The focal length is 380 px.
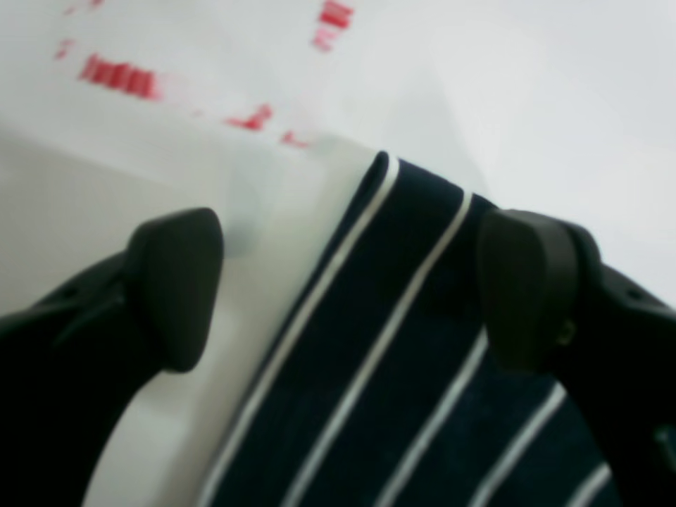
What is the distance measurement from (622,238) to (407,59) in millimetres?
86

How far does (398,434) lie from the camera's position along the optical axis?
0.389 feet

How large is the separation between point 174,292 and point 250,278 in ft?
0.122

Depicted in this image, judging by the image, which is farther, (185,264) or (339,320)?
(339,320)

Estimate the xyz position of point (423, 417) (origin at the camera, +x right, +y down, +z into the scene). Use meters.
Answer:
(0.027, 0.052, 0.118)

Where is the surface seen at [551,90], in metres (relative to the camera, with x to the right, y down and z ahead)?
(0.064, -0.049, 0.111)

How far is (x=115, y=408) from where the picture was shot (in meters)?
0.074

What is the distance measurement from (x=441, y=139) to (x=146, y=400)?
4.82 inches

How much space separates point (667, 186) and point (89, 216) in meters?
0.176

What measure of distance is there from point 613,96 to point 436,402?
107mm

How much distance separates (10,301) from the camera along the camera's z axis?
0.120m

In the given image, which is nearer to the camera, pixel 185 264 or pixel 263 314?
pixel 185 264

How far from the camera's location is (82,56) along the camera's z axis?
0.119 metres

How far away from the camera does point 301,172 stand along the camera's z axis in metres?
0.118

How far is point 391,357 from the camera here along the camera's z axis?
4.62 inches

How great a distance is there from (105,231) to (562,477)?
0.531ft

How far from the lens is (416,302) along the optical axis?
0.116 metres

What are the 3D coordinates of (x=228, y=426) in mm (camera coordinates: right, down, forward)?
(-34, 54, 121)

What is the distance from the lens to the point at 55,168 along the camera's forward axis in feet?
0.395

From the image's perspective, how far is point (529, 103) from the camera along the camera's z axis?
111 millimetres
